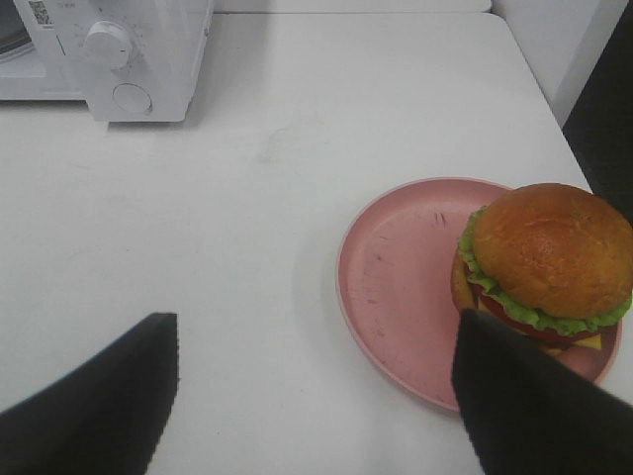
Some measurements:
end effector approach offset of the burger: 0.17 meters
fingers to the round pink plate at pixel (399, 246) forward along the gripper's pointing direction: 0.28 meters
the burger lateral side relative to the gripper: right
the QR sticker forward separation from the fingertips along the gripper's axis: 0.35 meters
